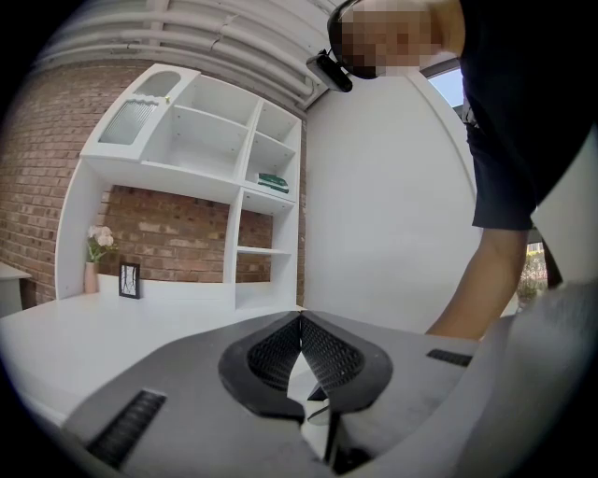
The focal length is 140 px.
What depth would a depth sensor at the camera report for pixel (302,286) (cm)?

110.2 centimeters

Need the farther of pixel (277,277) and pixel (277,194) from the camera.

pixel (277,277)

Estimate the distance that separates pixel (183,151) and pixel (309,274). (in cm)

117.0 centimeters

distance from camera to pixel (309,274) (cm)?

106.6 centimeters

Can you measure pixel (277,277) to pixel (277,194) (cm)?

45.1 centimeters

